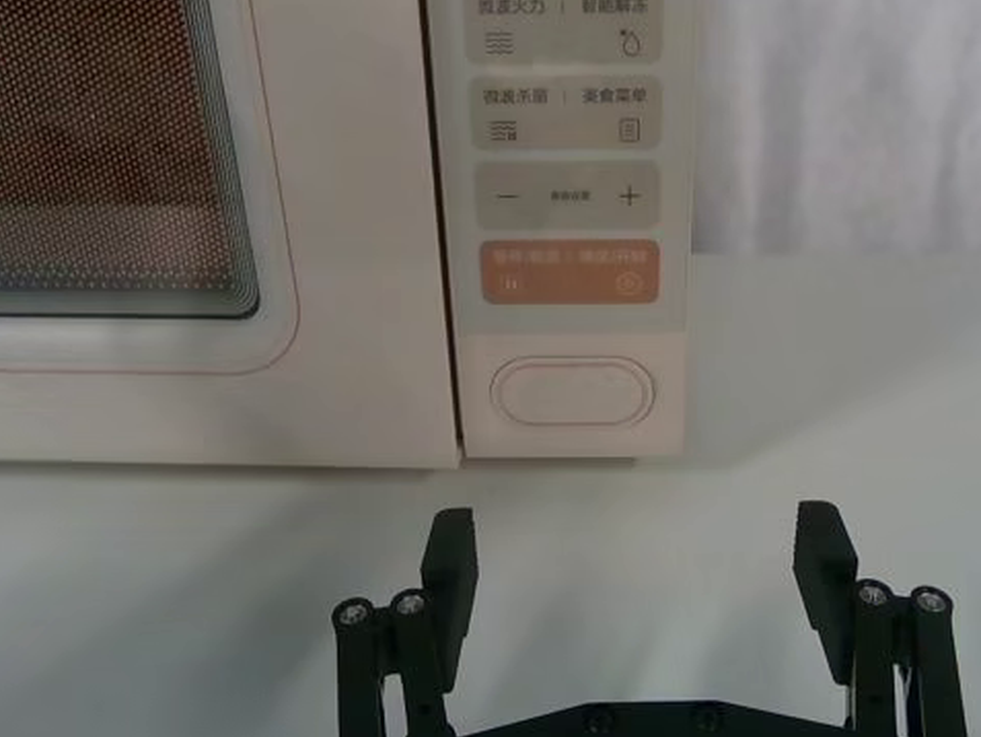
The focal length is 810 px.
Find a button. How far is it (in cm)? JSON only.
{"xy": [574, 394], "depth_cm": 28.6}
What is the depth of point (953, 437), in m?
0.331
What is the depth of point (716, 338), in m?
0.405
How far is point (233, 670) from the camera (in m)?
0.229
